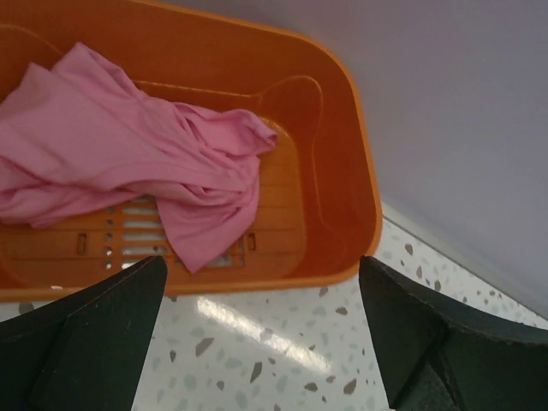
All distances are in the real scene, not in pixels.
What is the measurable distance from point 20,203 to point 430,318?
368mm

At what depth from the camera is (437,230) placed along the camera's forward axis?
22.25 inches

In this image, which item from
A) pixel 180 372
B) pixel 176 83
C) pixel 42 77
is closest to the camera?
pixel 42 77

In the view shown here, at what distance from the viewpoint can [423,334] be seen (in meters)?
0.09

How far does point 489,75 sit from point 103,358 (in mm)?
377

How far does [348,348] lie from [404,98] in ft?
1.09

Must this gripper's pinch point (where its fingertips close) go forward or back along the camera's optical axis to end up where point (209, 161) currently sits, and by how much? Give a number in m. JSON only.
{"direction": "forward", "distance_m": 0.217}

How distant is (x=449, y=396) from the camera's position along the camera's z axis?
0.239ft

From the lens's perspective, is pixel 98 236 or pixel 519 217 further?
pixel 519 217

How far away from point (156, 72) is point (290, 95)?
0.546 ft

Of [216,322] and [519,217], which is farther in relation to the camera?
[519,217]

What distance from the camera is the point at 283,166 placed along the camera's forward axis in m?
0.47

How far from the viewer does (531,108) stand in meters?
0.33

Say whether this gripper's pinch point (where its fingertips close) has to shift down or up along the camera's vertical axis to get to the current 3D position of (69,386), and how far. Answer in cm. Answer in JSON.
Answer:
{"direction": "down", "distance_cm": 1.8}

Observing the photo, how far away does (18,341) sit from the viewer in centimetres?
6.4

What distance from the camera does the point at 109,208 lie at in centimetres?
38.6

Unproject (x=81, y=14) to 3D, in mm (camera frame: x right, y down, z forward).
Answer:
(-190, -185, 317)

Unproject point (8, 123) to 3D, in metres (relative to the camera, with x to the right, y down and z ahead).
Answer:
(-0.241, -0.075, 0.292)

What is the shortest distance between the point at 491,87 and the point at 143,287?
1.186 feet

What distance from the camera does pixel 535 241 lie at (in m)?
0.49

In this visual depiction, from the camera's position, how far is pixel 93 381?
90 millimetres

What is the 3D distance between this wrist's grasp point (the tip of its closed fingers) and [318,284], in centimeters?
14.8

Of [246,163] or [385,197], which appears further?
[385,197]

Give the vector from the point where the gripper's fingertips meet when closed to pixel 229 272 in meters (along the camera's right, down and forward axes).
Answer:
(-0.053, 0.055, 0.261)

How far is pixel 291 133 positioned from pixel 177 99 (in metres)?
0.16

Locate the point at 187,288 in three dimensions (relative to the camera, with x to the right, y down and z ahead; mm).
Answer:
(-68, 59, 248)

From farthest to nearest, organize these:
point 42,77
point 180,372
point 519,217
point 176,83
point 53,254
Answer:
point 519,217
point 176,83
point 180,372
point 53,254
point 42,77
